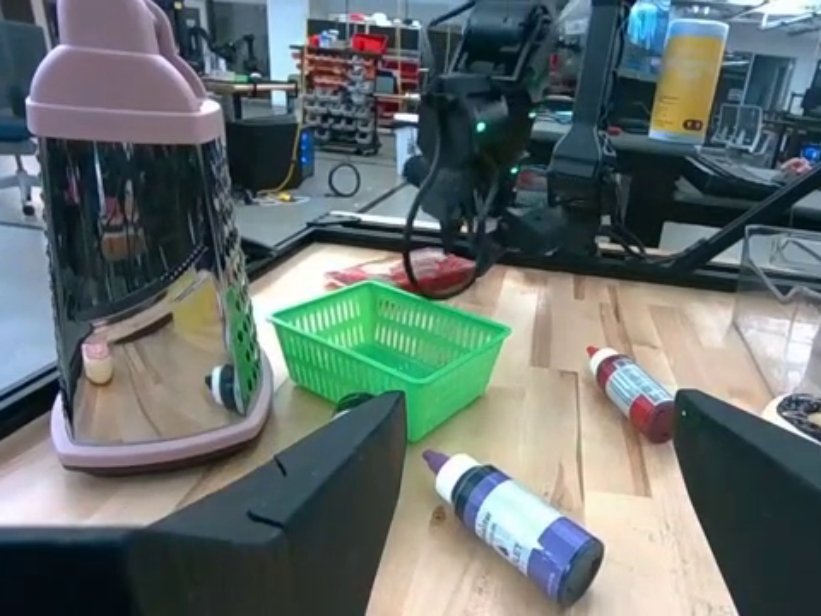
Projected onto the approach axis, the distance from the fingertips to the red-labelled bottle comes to 26 centimeters.
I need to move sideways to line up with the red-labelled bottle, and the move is 10 centimeters right.
